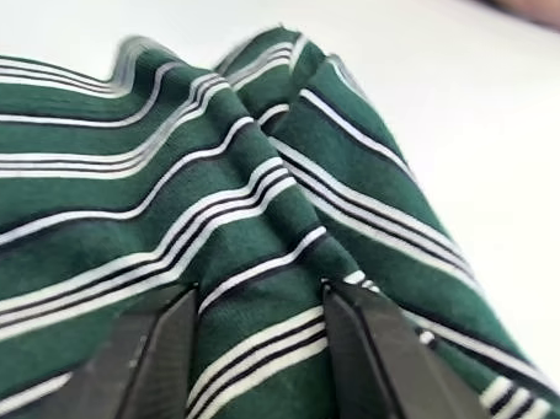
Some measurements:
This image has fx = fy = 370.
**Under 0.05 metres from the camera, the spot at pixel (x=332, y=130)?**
no

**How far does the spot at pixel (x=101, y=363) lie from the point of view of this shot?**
It's roughly 0.063 metres from the lens.

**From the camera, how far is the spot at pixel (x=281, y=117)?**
Its depth is about 0.133 metres.

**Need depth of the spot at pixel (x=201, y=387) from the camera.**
About 0.085 metres.

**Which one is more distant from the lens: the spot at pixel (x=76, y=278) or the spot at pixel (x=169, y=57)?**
The spot at pixel (x=169, y=57), I'd say.

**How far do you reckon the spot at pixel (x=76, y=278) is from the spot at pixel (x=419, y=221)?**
Somewhere around 0.094 metres.

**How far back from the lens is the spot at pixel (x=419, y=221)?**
Maybe 0.106 metres.

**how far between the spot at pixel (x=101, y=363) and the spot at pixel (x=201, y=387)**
0.030 metres or so.

